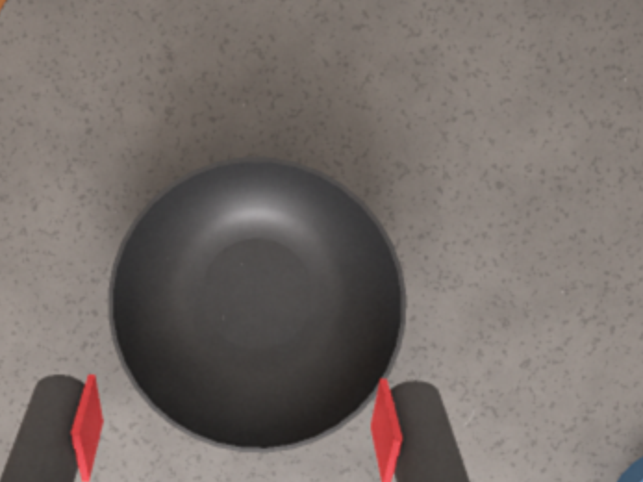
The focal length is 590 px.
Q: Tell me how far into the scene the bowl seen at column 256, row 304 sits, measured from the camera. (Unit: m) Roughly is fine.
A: 0.41 m
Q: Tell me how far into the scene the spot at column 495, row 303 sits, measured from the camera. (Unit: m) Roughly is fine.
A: 0.43 m
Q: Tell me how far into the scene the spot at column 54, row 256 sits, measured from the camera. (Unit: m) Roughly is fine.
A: 0.40 m
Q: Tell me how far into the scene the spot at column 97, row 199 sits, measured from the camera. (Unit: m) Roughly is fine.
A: 0.40 m
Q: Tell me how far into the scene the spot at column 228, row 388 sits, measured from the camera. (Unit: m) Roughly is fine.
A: 0.40 m
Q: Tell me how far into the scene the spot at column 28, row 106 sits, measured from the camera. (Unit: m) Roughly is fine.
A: 0.39 m
